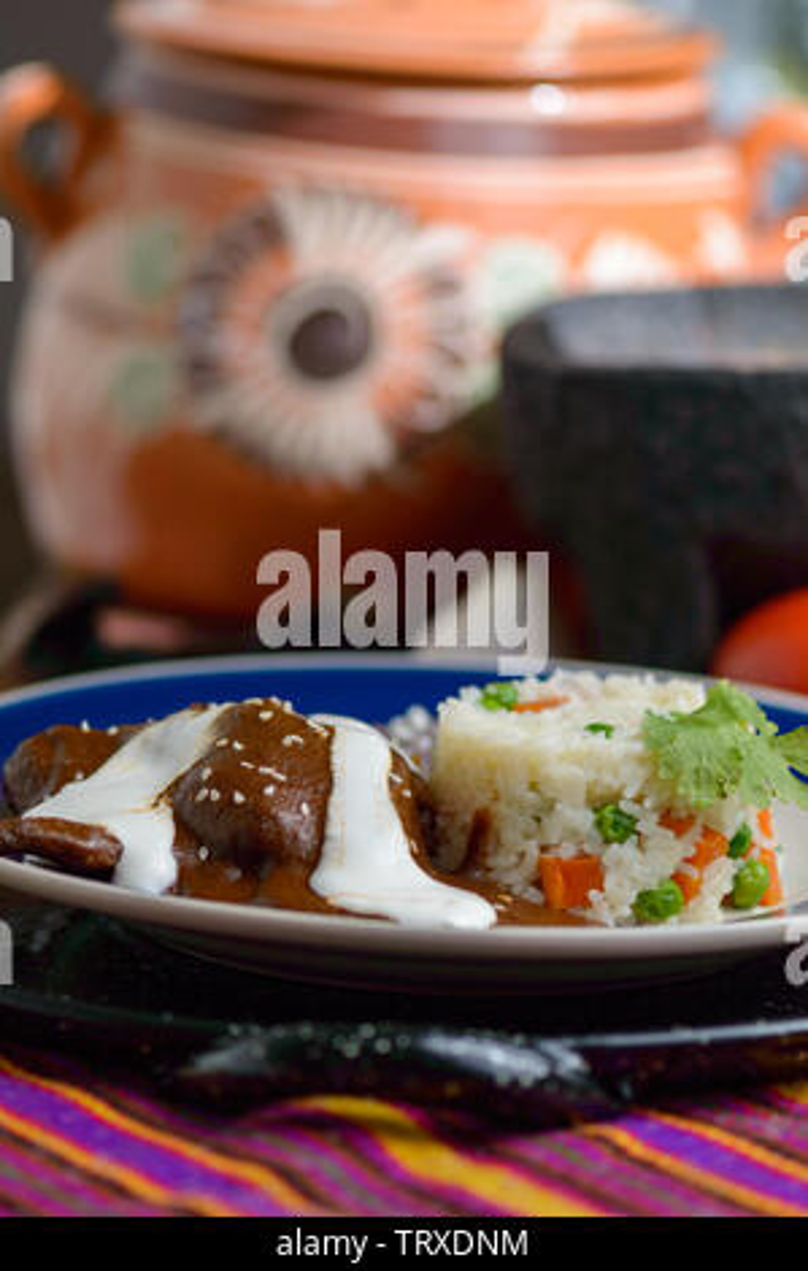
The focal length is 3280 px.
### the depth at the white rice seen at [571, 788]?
It's 27.7 inches away.

